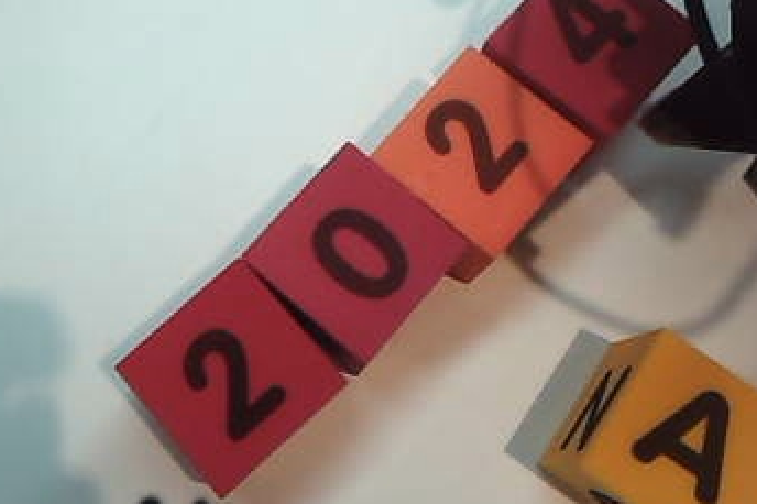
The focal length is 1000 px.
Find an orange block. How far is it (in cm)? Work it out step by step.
Position in the image: (478, 148)
Edges: (409, 111), (532, 215)
Apparent size = sqrt((532 - 409)^2 + (215 - 111)^2) = 161 px
Real size: about 5.0 cm
Distance from the camera = focal length * real size / apparent size = 1000 * 5.0 / 161 = 31.1 cm
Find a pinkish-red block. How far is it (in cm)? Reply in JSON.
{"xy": [590, 38], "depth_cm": 32.0}
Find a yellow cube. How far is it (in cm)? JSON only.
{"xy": [670, 445], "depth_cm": 28.9}
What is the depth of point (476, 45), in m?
0.378
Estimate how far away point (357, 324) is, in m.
0.301
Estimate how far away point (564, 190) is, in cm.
36.2
